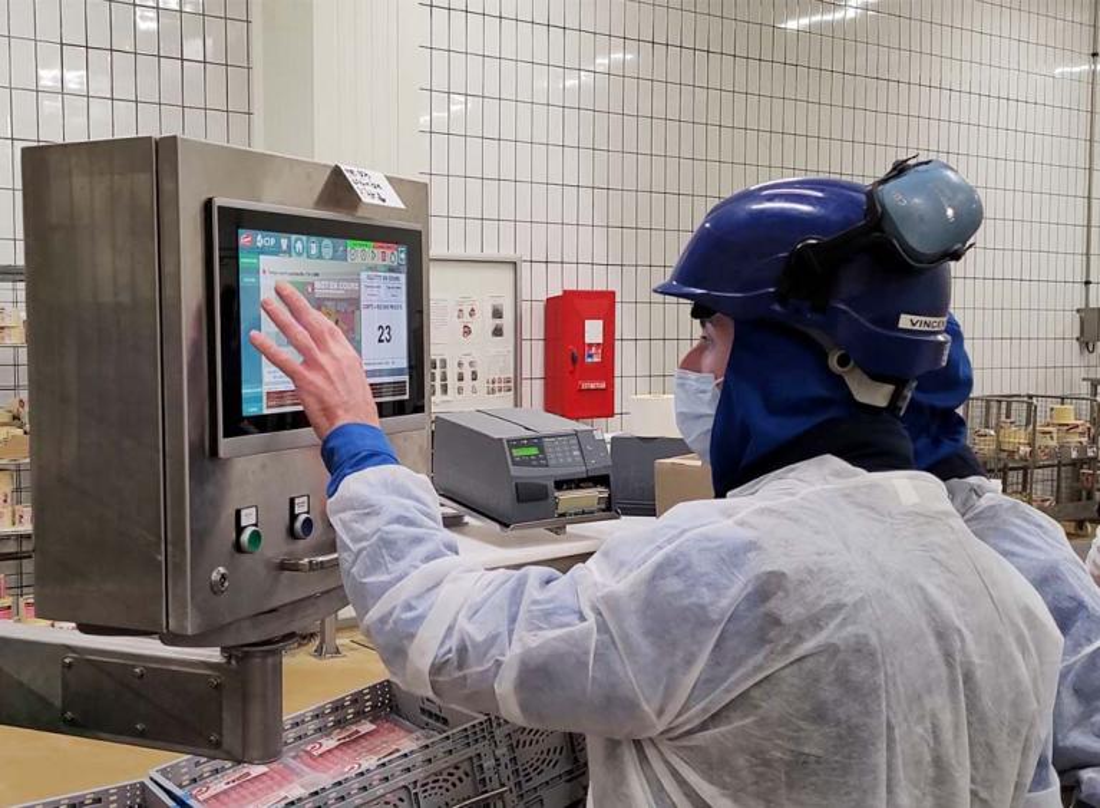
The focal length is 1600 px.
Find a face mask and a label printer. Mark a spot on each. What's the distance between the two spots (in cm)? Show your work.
Face mask: pixel (696, 409), depth ≈ 177.3 cm
Label printer: pixel (522, 468), depth ≈ 278.3 cm
Offset in the image plane ≈ 23.5 cm
Depth offset = 278.3 − 177.3 = 101.0 cm
Total distance = √(offset in the image plane² + depth offset²) = √(23.5² + 101.0²) = 103.7 cm
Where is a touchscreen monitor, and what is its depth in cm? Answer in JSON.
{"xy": [336, 287], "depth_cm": 182.2}
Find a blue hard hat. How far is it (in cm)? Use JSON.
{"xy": [838, 261], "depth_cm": 164.1}
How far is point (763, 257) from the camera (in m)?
1.667
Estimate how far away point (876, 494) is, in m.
1.618
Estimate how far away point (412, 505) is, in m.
1.679
